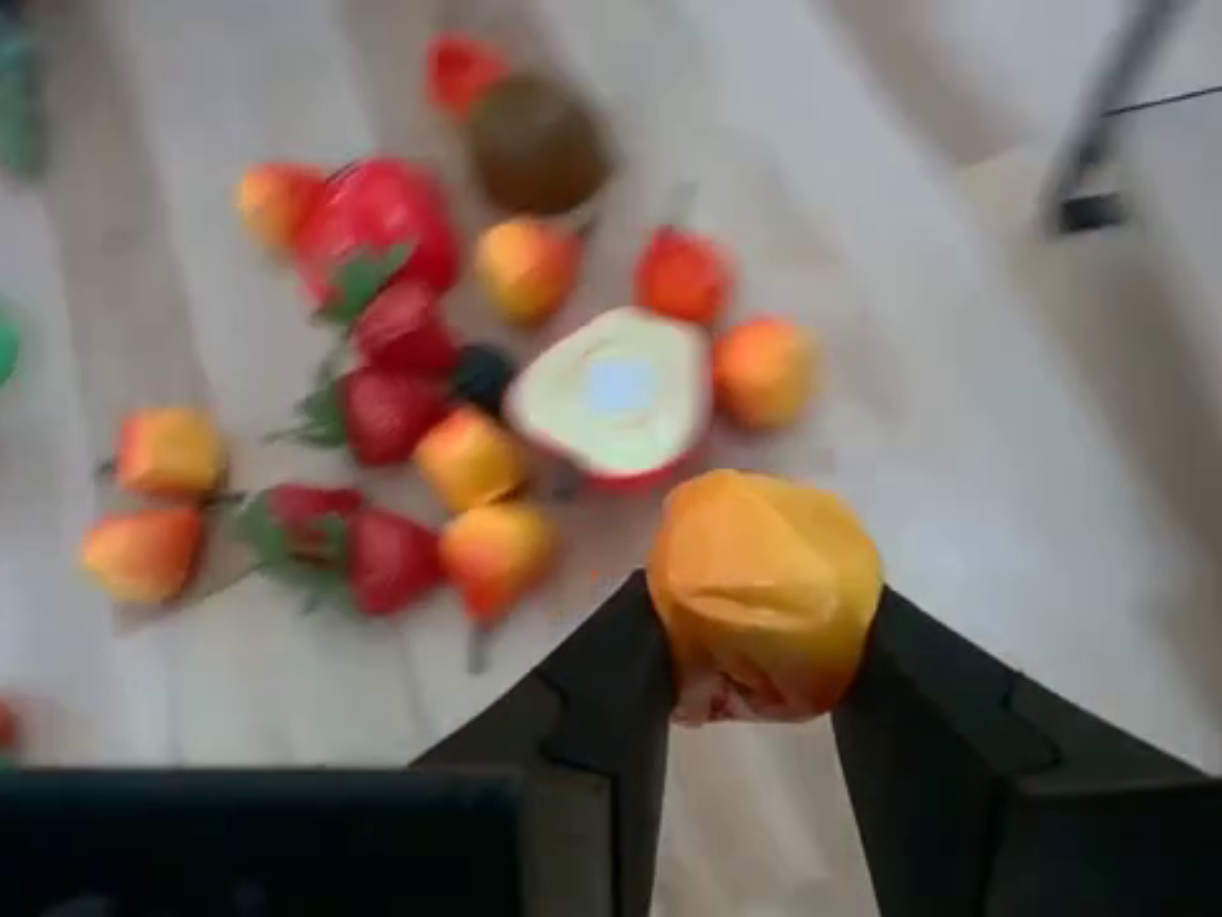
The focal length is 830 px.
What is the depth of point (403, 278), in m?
0.27
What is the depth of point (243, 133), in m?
0.33
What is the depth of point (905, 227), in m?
0.28
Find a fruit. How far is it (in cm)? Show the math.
Pixel: (143, 546)
Edges: (142, 510), (142, 602)
Size in the image = 602 - 510 = 92 px
Actual size ≈ 2.8 cm
Depth = focal length * actual size / size in the image = 830 * 2.8 / 92 = 25.3 cm
